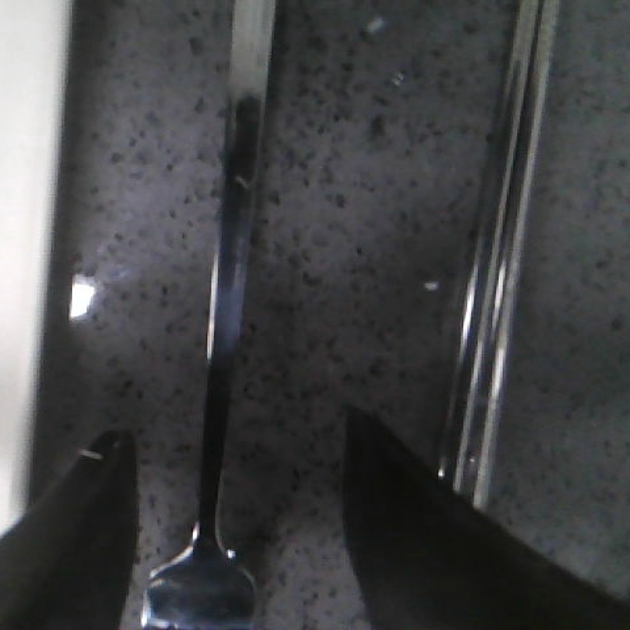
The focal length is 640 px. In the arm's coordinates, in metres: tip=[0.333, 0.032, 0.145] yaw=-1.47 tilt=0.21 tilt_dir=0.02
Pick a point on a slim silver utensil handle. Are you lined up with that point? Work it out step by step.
Slim silver utensil handle: at (246, 108)
Spot straight below the gripper: (245, 421)
Gap right in the picture ≈ 0.002 m
Gap up in the picture ≈ 0.068 m
Picture right, in the arm's axes = (cos(yaw), sin(yaw)) = (cos(-1.47), sin(-1.47)) = (0.101, -0.995)
Picture up, in the arm's axes = (-sin(yaw), cos(yaw)) = (0.995, 0.101)
Move = gap right × picture right + gap up × picture up = 0.002 × (0.101, -0.995) + 0.068 × (0.995, 0.101) = (0.068, 0.005) m
Goal = tip + move = (0.333, 0.032) + (0.068, 0.005) = (0.401, 0.037) m
Length of the move = √(0.068² + 0.005²) = 0.068 m
Lined up (within 0.02 m)? 0.068 ≥ 0.02, so no
